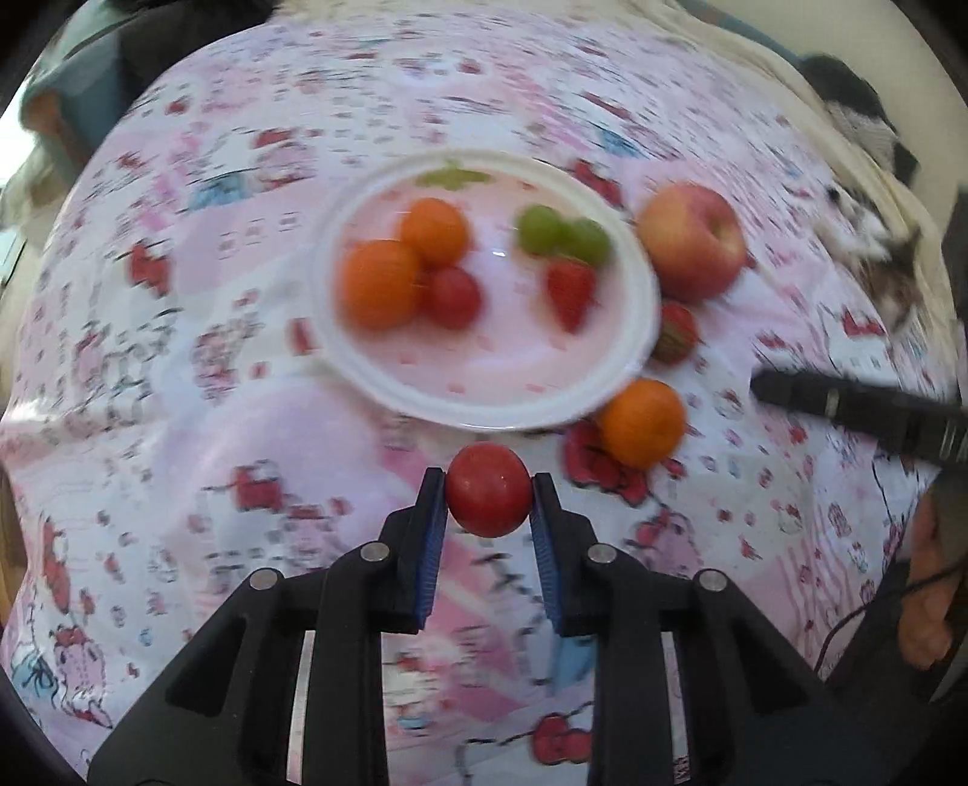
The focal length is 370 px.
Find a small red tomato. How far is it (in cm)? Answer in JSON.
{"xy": [489, 484], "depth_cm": 10.0}
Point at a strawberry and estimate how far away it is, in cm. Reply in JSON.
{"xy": [569, 282], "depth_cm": 19.0}
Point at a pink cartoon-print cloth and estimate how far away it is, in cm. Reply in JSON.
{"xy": [183, 443], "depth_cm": 13.7}
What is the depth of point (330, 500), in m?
0.14
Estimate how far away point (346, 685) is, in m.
0.04
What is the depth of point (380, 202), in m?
0.21
